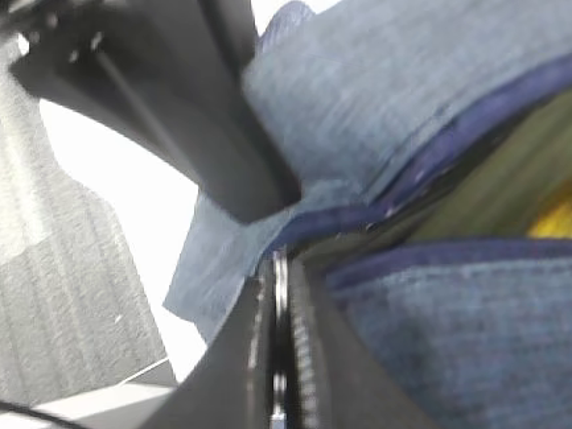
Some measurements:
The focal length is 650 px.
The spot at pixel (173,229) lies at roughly 36 cm from the camera.
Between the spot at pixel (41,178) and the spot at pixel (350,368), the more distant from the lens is the spot at pixel (41,178).
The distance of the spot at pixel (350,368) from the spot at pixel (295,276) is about 3 cm.
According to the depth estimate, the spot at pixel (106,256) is 120 cm from the camera.
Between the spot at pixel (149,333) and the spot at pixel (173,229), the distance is 81 cm.
